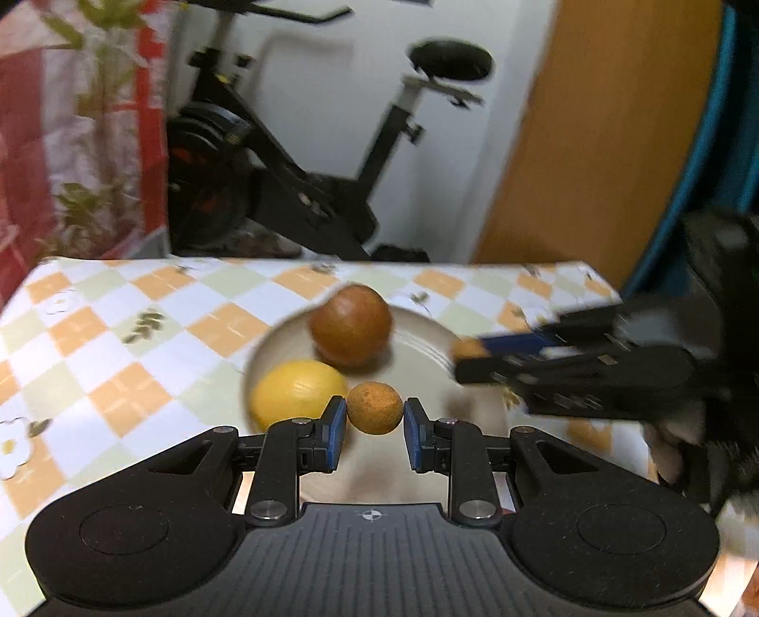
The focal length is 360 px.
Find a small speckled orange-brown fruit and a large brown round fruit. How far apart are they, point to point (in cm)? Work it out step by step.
Small speckled orange-brown fruit: pixel (375, 408), depth ≈ 14.8 cm
Large brown round fruit: pixel (351, 328), depth ≈ 25.0 cm
Gap across the image ≈ 3.6 cm
Depth gap = 25.0 - 14.8 = 10.2 cm
Total distance = sqrt(gap across the image^2 + depth gap^2) = sqrt(3.6^2 + 10.2^2) = 10.8 cm
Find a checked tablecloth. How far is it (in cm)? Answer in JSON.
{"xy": [119, 332], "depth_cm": 25.9}
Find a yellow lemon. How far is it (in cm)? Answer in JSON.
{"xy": [297, 392], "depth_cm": 19.4}
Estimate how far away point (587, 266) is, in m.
0.567
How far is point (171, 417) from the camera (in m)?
0.216
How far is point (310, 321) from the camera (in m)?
0.260
